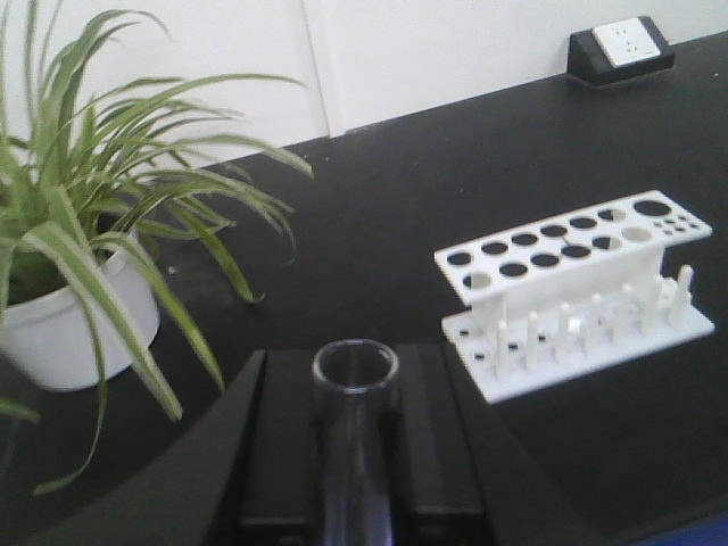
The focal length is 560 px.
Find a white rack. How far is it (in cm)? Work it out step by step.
Location: (570, 298)
Edge pixels: (557, 215), (603, 367)
Size in pixels = sqrt((603 - 557)^2 + (367 - 215)^2) = 159 px
Real size: about 13.5 cm
Distance from the camera = focal length * real size / size in pixels = 560 * 13.5 / 159 = 47.5 cm
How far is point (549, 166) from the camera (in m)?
0.763
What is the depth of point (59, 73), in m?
0.551
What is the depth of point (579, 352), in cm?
49.3
